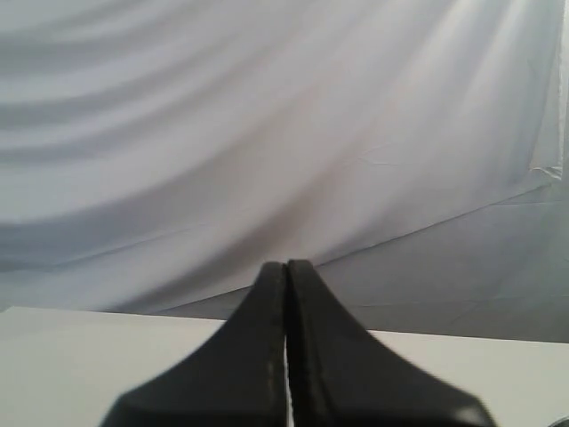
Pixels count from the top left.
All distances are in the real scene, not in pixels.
**Now find how far point (388, 246) is from point (281, 83). Answer in a sentence.**
It's about 48.6 cm.

**What's the camera's distance to point (71, 244)? Tell me briefly.**
Around 107.6 cm.

**Estimate the camera's range to point (417, 138). Answer in a sentence.**
It's 99.8 cm away.

